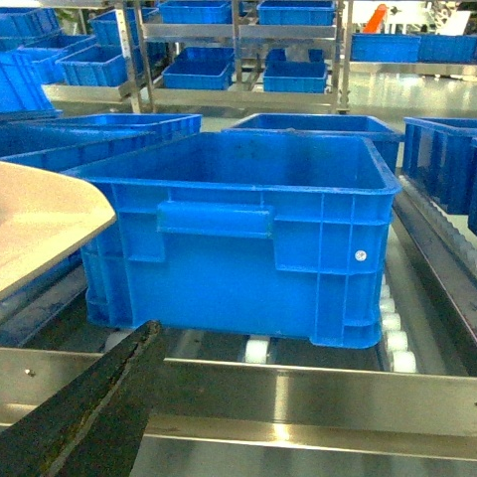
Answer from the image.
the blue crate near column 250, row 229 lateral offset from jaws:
0.044 m to the left
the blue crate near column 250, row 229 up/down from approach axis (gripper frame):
0.089 m down
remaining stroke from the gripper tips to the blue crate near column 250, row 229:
0.229 m
